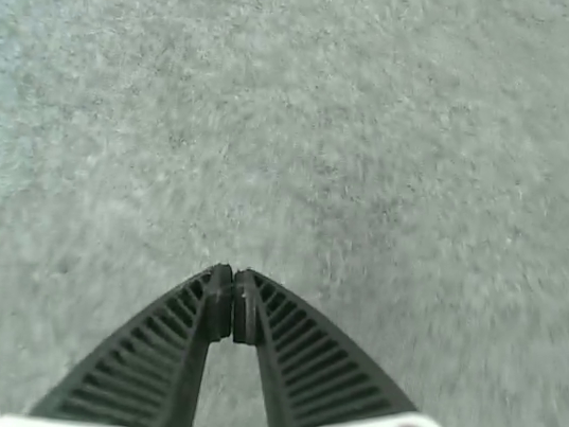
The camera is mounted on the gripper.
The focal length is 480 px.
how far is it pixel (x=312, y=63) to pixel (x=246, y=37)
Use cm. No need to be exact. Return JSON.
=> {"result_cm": 5}
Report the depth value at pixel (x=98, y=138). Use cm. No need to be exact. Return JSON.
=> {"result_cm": 28}
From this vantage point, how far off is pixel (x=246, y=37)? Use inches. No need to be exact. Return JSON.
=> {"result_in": 13}
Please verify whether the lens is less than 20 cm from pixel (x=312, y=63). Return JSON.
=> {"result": false}
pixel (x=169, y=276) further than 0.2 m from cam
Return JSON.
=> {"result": true}
